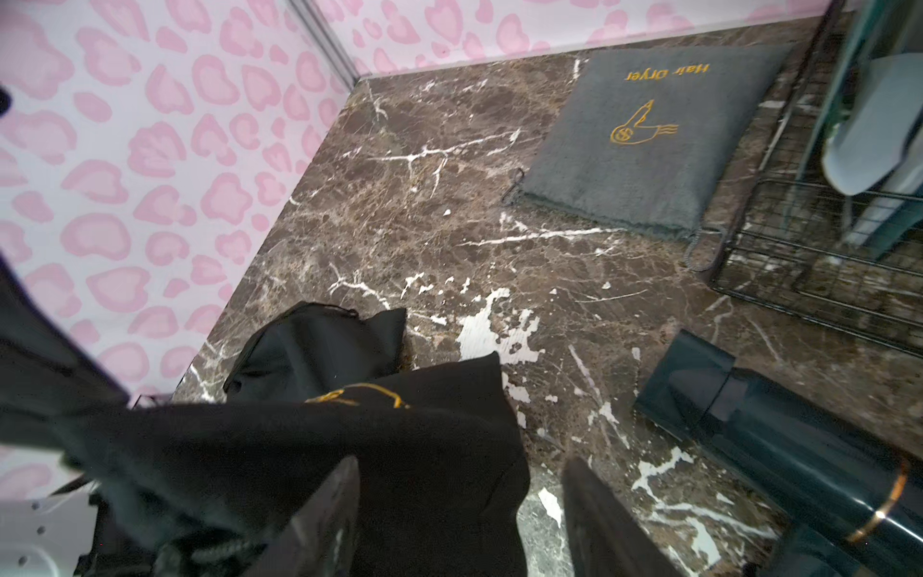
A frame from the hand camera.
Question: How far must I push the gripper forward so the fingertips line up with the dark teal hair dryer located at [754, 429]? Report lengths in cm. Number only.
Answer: 8.3

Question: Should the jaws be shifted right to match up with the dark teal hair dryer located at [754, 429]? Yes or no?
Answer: Yes

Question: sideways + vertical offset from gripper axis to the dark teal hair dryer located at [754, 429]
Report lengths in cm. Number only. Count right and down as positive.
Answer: (18.5, 7.6)

